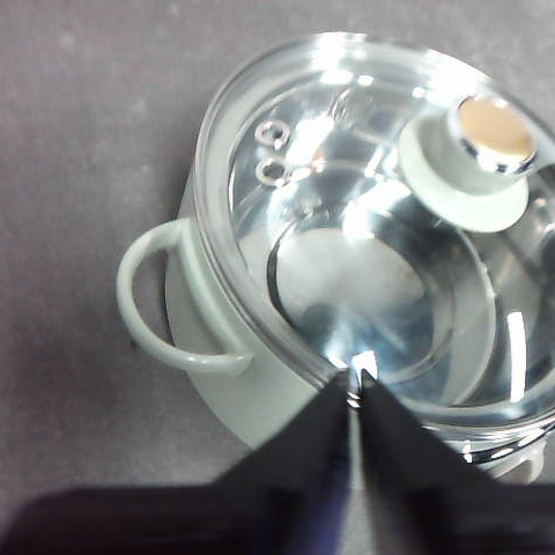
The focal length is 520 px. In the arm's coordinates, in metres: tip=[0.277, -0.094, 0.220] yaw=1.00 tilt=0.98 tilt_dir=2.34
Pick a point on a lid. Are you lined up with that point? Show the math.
Lid: at (404, 230)
Spot straight below the gripper: (235, 521)
Offset right in the image ≈ 0.095 m
Offset up in the image ≈ 0.200 m
Image right, in the arm's axes = (cos(yaw), sin(yaw)) = (cos(1.00), sin(1.00)) = (0.540, 0.841)
Image up, in the arm's axes = (-sin(yaw), cos(yaw)) = (-0.841, 0.540)
Move = offset right × image right + offset up × image up = 0.095 × (0.540, 0.841) + 0.200 × (-0.841, 0.540) = (-0.117, 0.188) m
Goal = tip + move = (0.277, -0.094) + (-0.117, 0.188) = (0.160, 0.094) m
Distance to move = √((-0.117)² + 0.188²) = 0.221 m
Lined up (within 0.02 m)? 0.221 ≥ 0.02, so no
